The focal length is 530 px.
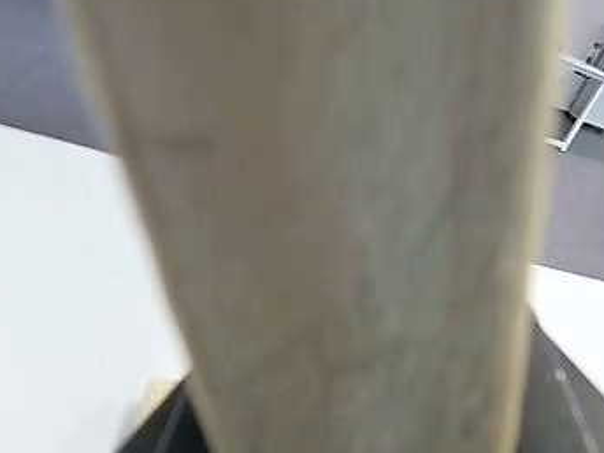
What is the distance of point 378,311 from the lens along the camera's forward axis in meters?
0.05

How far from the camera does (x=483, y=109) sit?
0.04m

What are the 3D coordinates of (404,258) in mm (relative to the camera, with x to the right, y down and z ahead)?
(9, 3, 46)

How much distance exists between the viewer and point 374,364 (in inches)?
1.98

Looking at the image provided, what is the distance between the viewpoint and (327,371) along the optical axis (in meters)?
0.05

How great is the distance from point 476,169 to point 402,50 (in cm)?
1.1

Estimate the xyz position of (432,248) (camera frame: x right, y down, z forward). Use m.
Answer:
(0.012, 0.002, 0.046)

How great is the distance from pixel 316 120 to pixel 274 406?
29 millimetres

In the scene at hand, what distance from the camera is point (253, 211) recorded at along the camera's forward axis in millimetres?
45

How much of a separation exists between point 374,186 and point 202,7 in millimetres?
18

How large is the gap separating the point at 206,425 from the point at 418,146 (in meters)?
0.04

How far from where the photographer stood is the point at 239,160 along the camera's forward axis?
44 millimetres

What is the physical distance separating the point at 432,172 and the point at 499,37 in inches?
0.43

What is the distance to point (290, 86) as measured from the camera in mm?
41

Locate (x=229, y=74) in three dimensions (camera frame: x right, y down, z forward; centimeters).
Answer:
(-0.5, -1.1, 4.1)

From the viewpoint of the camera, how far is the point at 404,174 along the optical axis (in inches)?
1.71

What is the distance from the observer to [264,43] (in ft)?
0.13
